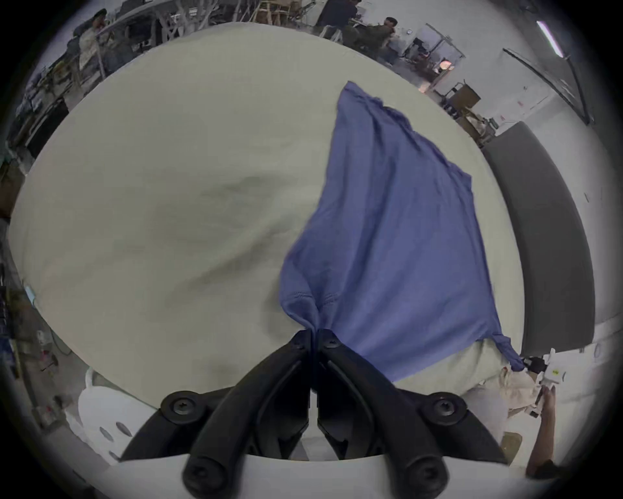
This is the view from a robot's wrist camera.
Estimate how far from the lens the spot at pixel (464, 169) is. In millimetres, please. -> It's roughly 453 mm from the lens.
